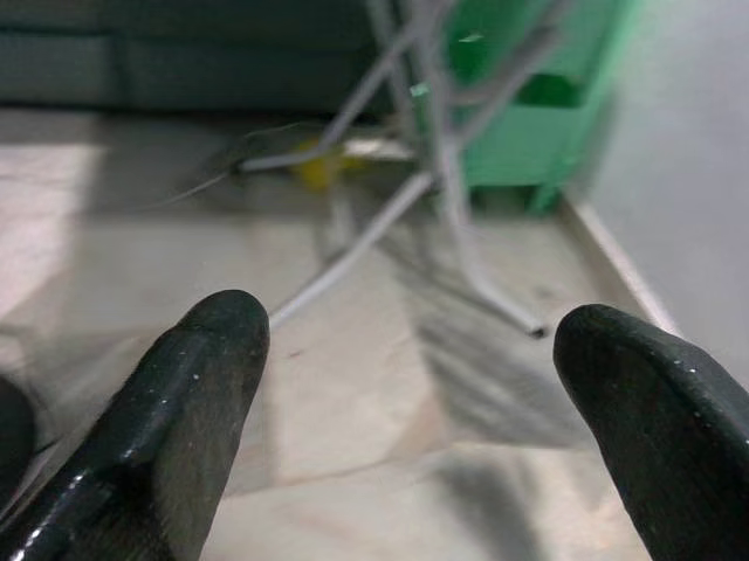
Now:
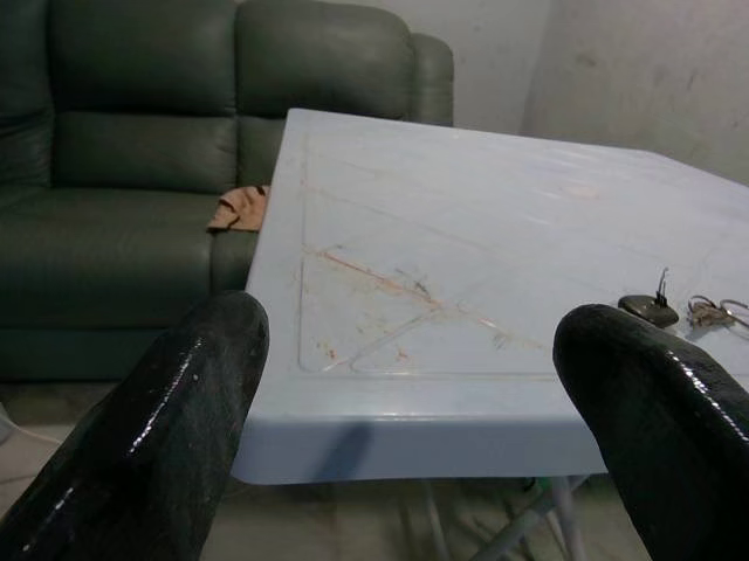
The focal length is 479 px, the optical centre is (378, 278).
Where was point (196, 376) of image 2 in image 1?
on the gripper
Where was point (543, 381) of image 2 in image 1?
out of view
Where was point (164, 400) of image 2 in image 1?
on the gripper
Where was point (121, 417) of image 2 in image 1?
on the gripper
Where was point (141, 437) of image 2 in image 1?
on the gripper
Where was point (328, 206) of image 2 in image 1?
out of view
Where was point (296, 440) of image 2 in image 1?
out of view
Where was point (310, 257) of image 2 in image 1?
out of view
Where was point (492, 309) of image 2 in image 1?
out of view
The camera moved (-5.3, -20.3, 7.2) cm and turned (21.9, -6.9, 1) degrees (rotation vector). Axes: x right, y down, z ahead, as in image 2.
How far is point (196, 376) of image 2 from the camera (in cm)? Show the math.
In image 1: it moves with the camera, so can't triangulate
Estimated depth ≈ 6.8 cm
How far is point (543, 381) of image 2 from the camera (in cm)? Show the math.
In image 1: out of view, so can't triangulate
Estimated depth ≈ 24.8 cm
